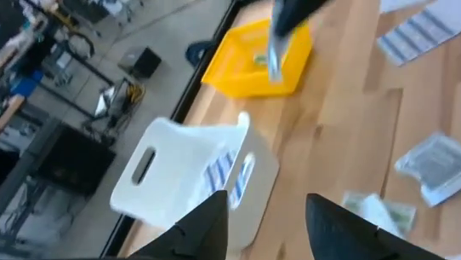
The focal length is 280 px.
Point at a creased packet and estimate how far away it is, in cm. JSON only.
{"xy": [441, 166], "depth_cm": 22.9}
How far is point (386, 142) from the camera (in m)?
0.270
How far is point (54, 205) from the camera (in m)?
2.892
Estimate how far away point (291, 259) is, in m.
0.268
